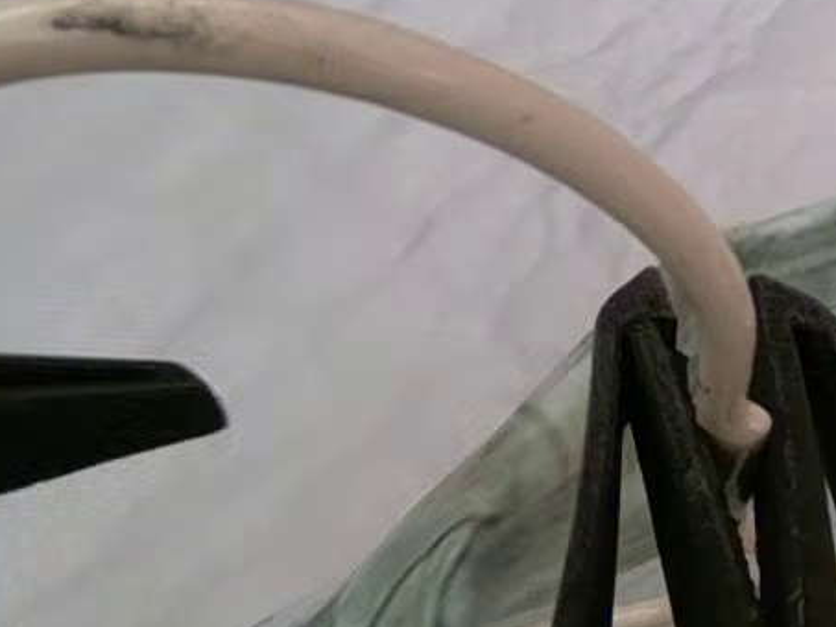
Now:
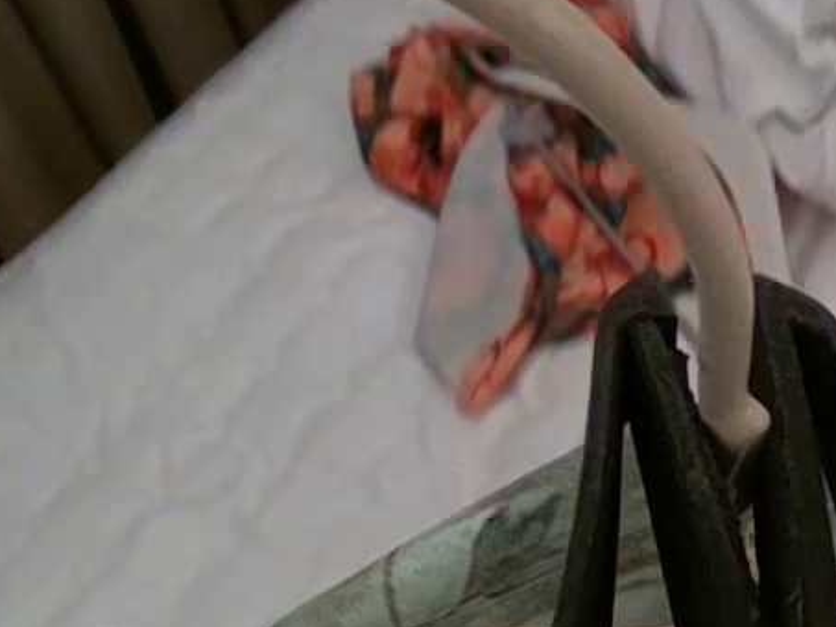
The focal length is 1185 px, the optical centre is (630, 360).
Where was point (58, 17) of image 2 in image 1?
out of view
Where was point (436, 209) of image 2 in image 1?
out of view
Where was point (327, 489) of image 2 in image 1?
out of view
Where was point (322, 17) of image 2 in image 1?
out of view
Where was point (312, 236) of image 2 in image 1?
out of view
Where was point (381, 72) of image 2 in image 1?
out of view
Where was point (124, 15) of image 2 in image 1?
out of view
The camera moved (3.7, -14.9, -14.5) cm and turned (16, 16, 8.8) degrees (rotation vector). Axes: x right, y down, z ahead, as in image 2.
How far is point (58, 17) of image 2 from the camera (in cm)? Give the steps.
Same point in image 1: out of view, so can't triangulate
Depth ≈ 157.1 cm
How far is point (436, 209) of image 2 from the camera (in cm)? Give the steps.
Same point in image 1: out of view, so can't triangulate
Depth ≈ 97.5 cm
